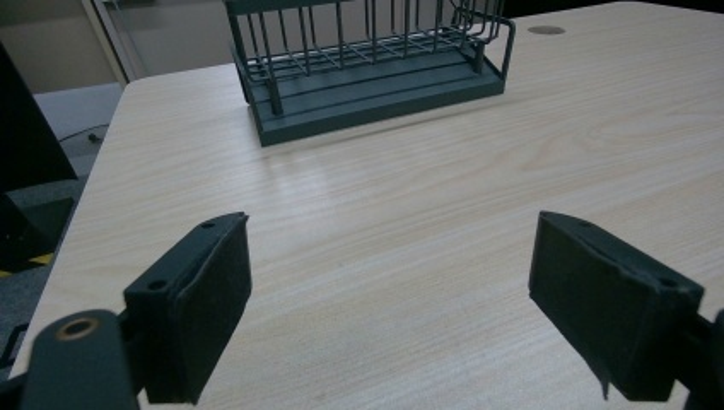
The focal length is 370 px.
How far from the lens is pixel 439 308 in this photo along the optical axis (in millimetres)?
167

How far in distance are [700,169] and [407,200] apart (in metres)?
0.199

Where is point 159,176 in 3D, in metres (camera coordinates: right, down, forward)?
(-0.144, -0.020, 0.263)

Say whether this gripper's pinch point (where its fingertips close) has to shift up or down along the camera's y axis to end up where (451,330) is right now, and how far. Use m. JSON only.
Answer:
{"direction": "down", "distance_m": 0.046}

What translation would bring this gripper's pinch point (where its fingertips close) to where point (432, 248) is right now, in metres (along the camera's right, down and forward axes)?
(0.028, 0.015, 0.082)

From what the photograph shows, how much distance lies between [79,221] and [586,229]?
270 millimetres

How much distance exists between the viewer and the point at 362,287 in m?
0.177

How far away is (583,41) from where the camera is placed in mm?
489

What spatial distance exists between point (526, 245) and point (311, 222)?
0.389ft

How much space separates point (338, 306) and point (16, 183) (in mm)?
1460

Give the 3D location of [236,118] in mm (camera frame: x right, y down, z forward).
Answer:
(-114, -79, 336)

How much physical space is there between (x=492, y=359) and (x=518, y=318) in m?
0.025

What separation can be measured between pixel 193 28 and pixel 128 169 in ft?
4.628

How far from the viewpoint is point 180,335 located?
0.208ft

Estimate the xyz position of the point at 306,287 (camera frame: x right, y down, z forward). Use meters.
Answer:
(-0.027, 0.040, 0.179)

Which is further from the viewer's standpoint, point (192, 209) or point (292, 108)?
point (292, 108)

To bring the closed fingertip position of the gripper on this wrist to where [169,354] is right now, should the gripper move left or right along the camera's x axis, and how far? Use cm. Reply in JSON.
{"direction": "left", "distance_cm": 4.3}

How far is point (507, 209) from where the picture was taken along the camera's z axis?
219 mm

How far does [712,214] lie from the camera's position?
0.208 m

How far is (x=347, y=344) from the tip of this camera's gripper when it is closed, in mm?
67

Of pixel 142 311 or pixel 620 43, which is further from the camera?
pixel 620 43

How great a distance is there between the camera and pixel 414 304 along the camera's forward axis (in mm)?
169

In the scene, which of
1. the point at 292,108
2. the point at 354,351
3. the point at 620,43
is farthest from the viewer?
the point at 620,43

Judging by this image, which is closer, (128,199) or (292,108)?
(128,199)

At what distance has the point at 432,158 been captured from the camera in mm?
268

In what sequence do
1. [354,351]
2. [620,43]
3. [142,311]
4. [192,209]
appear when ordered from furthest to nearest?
[620,43] → [192,209] → [354,351] → [142,311]

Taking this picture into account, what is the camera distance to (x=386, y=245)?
0.199 metres
